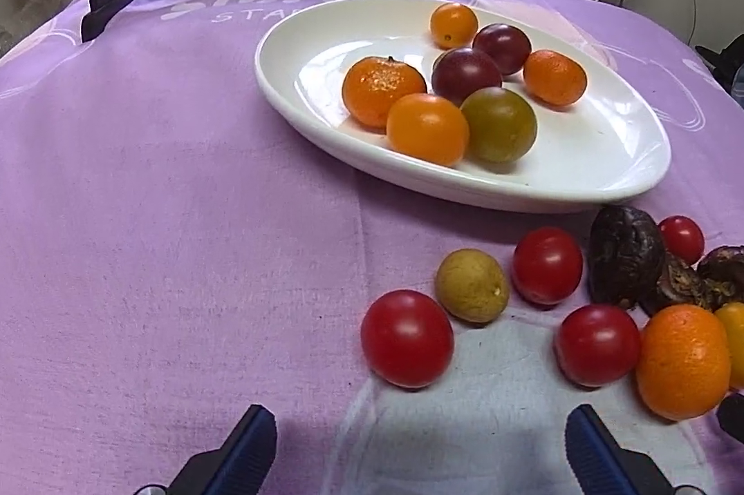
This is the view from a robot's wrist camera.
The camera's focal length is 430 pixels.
Question: If a hand at the photo's centre reaches for the white plate located at (604, 150), does it go right or left?
Answer: Right

Question: Is more or less of the white plate located at (604, 150) found on the photo's right half than on its left half?
Answer: More

